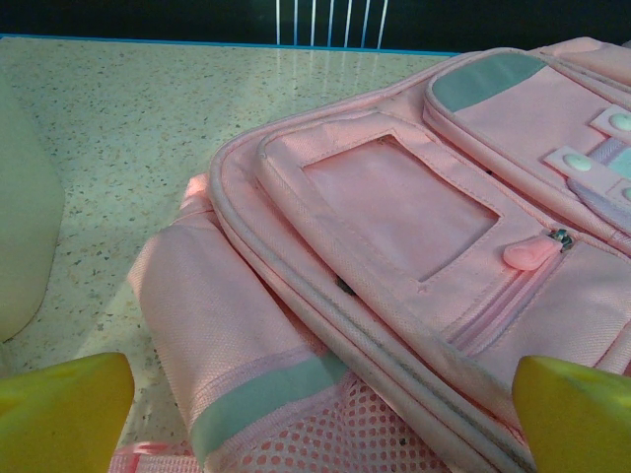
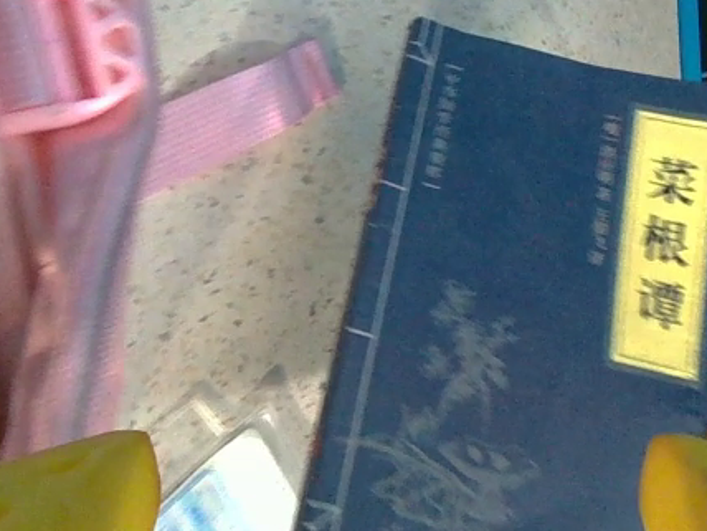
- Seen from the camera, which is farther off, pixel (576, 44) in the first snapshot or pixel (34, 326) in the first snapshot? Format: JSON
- {"estimate": "pixel (576, 44) in the first snapshot"}
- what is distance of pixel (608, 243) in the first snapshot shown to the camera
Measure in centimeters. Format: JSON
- {"estimate_cm": 16.7}
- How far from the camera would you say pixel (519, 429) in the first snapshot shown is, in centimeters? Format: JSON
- {"estimate_cm": 10.8}
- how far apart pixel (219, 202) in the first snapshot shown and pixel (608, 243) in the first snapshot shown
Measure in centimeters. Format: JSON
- {"estimate_cm": 17.0}
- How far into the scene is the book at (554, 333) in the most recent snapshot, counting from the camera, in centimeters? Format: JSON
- {"estimate_cm": 20.3}
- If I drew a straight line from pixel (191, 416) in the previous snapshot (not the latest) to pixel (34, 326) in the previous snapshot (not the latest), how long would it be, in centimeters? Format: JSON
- {"estimate_cm": 11.3}
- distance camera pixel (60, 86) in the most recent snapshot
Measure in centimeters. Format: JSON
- {"estimate_cm": 14.6}
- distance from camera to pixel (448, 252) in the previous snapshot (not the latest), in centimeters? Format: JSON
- {"estimate_cm": 15.8}
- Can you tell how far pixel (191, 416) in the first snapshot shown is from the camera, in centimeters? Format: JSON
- {"estimate_cm": 11.0}
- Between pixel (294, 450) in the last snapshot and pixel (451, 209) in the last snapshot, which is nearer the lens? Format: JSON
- {"estimate": "pixel (451, 209) in the last snapshot"}
